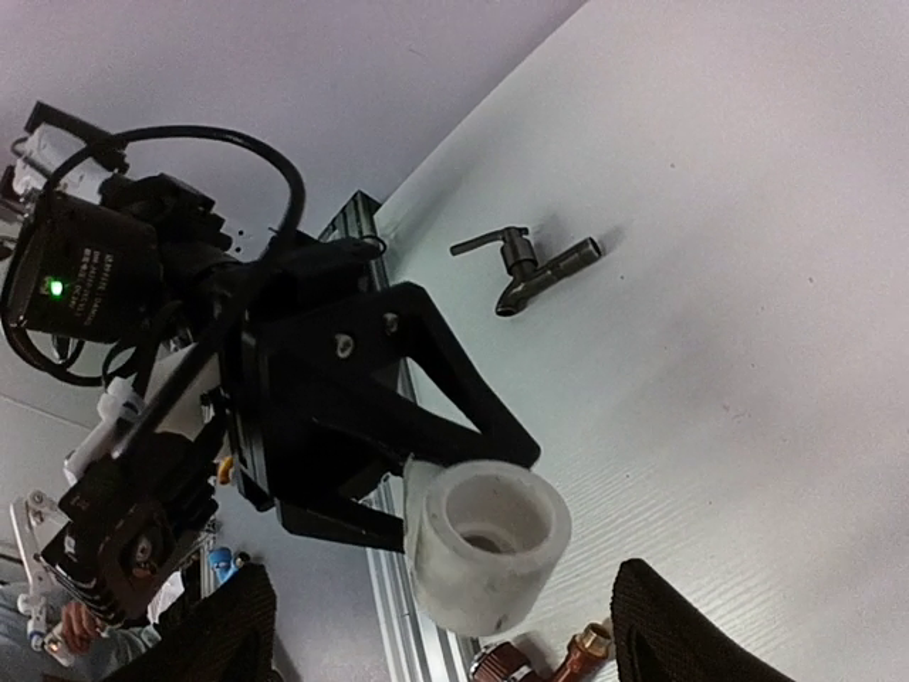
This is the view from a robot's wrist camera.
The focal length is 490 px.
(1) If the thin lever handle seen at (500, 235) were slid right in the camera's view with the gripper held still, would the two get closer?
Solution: no
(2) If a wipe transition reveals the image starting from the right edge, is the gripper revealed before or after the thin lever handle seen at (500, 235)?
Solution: after
